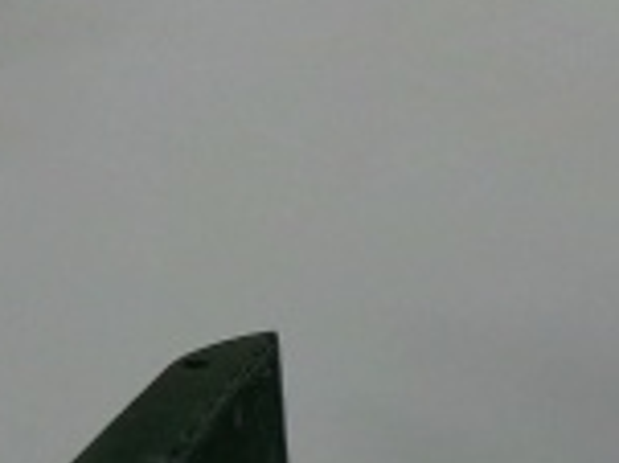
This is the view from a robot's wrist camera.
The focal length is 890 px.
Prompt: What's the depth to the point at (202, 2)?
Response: 12 inches.

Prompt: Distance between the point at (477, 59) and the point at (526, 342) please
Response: 5 inches.

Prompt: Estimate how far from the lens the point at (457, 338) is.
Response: 7 inches.

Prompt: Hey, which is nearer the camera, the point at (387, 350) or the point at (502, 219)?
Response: The point at (387, 350).

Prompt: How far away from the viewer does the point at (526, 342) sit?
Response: 7 inches.

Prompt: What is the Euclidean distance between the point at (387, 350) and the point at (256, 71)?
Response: 5 inches.

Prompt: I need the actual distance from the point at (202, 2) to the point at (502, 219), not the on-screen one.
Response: 6 inches.

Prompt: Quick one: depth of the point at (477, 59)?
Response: 11 inches.

